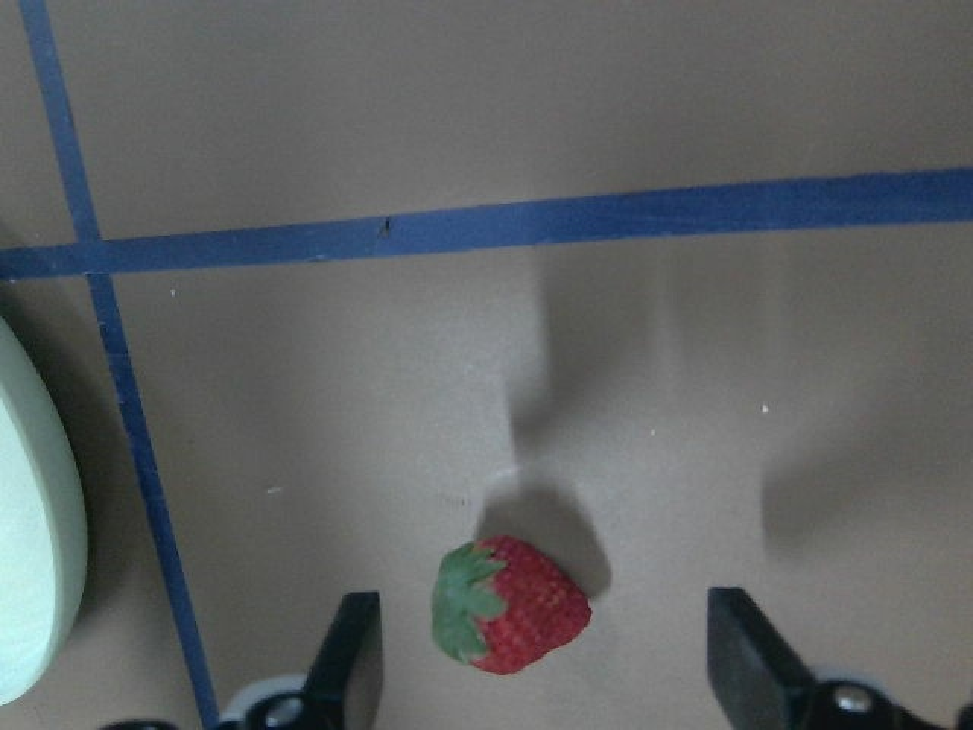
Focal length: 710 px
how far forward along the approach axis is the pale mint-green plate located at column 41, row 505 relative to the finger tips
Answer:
roughly 47mm
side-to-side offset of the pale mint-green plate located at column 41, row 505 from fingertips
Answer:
left by 145mm
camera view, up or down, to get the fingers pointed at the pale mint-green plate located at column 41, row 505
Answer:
up
